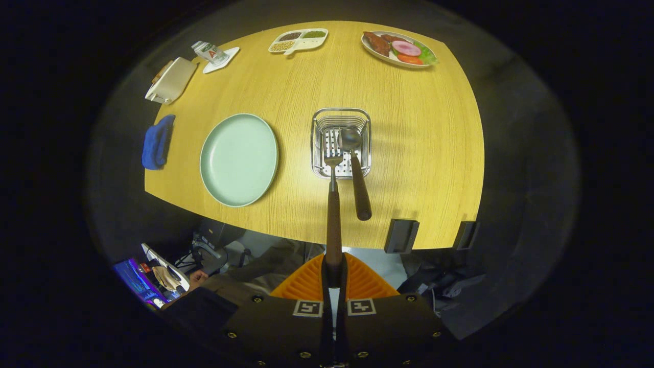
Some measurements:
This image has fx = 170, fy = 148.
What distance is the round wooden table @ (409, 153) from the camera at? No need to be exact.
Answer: 29 centimeters
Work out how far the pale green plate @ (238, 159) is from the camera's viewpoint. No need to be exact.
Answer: 32 centimeters
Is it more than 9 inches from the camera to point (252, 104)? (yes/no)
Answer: yes
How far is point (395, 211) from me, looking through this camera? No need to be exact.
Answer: 30 centimeters
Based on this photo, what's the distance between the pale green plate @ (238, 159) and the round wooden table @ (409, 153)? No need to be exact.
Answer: 35 centimeters
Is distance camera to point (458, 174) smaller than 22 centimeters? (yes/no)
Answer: no
